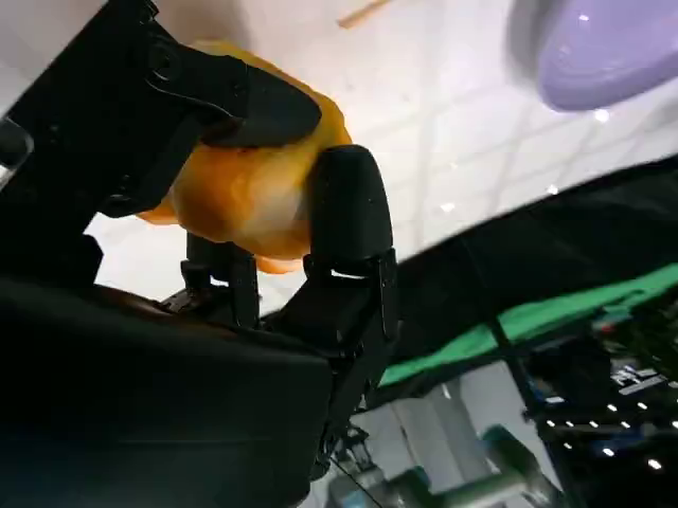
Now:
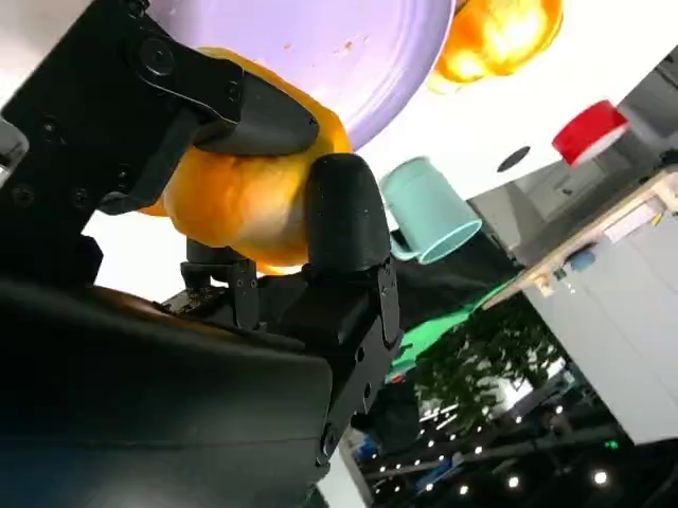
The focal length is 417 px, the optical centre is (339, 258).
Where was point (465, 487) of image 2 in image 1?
[656, 461]
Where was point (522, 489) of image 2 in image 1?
out of view
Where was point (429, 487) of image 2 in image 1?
[609, 452]
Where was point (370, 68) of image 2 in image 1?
out of view
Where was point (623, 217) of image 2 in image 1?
out of view
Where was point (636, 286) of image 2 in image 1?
out of view
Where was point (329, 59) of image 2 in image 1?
out of view
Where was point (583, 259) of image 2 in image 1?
out of view
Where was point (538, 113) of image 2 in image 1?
out of view
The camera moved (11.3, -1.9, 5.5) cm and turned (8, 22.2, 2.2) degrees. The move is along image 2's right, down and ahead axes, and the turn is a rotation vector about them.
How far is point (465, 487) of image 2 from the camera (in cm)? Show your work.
Same point in image 1: (656, 461)
Lens distortion: small
With the camera's turn undone = (656, 461) rotated by (-8, -22.2, -2.2) degrees = (471, 483)
Disparity in x = 471 - 465 = 6 px, too small to triangulate
Depth by eye: about 437.1 cm
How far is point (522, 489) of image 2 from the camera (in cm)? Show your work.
Same point in image 1: out of view, so can't triangulate
Depth by eye: about 413.3 cm
